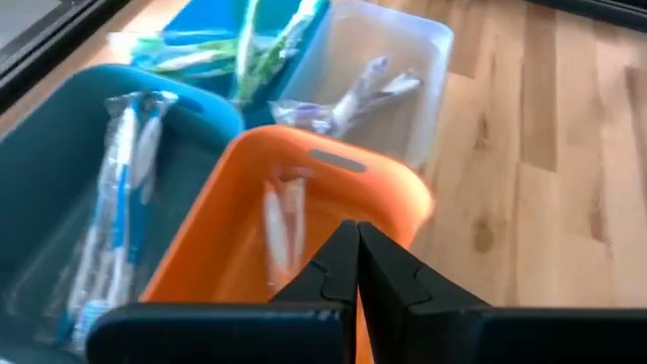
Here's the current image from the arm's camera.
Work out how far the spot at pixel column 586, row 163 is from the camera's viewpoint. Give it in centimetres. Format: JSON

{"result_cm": 34.6}

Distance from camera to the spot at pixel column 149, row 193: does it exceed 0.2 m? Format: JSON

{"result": true}

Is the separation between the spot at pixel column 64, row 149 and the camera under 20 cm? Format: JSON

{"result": false}

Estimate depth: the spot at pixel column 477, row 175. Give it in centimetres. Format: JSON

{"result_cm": 32.7}

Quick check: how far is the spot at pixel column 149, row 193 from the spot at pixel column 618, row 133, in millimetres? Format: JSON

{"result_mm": 495}

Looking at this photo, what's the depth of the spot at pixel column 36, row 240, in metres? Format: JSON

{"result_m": 0.248}

